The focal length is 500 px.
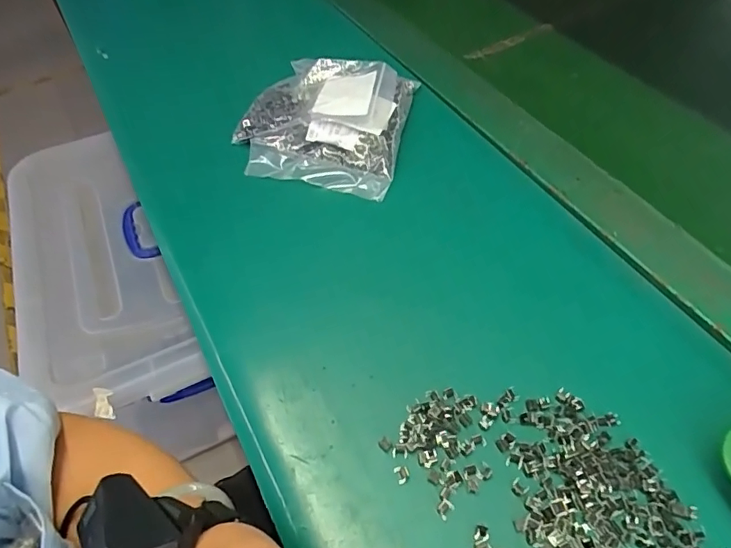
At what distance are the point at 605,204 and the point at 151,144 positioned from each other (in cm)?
93.0

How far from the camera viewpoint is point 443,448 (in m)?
0.291

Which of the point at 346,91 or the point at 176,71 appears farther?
the point at 176,71

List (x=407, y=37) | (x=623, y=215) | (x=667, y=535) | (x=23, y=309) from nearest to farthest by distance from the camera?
(x=667, y=535) → (x=623, y=215) → (x=23, y=309) → (x=407, y=37)

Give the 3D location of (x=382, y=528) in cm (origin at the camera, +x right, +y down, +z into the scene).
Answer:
(0.9, 13.6, 26.4)

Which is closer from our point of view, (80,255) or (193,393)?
(193,393)

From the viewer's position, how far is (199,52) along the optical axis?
773 millimetres

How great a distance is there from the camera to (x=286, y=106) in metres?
0.467

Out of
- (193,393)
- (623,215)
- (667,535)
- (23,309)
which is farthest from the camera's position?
(23,309)

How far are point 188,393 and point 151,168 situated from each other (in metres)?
0.564

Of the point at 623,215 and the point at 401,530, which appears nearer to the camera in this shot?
the point at 401,530

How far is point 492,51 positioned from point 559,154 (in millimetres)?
192

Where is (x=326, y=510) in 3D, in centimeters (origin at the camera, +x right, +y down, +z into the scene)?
(-2.1, 13.0, 27.2)

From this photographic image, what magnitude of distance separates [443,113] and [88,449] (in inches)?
15.51

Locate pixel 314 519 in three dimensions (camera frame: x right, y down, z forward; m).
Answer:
(-0.028, 0.134, 0.271)

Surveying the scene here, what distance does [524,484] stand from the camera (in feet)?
0.912

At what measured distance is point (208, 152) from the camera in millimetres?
1018

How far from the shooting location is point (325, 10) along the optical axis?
65.4 cm

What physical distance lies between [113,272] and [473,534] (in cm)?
80.6

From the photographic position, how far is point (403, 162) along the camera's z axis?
0.443 meters

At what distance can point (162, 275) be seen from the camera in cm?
84.5

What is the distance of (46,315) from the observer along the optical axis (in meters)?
0.913

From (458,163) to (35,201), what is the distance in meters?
0.977
